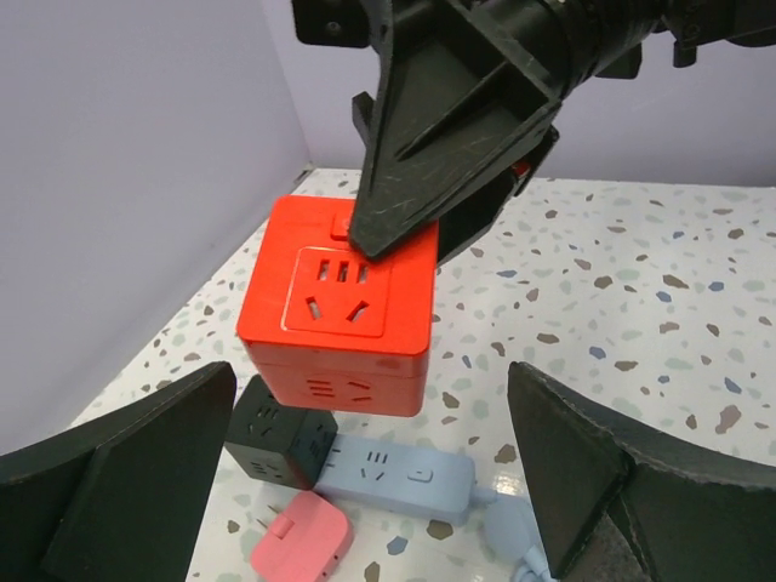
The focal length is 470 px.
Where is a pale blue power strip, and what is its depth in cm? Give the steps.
Pixel: (416, 481)
Edge pixels: (326, 462), (495, 498)
Size in the image = sqrt((495 - 326)^2 + (498 - 462)^2) = 173 px
Real size ≈ 13.0 cm
Depth = focal length * real size / size in the image = 470 * 13.0 / 173 = 35.3 cm
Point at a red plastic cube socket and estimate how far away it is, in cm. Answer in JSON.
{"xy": [335, 324], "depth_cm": 14.2}
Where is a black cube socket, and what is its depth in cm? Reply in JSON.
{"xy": [279, 443], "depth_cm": 32.0}
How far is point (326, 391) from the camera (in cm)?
16.7
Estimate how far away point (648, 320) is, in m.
0.45
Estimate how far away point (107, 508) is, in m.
0.08
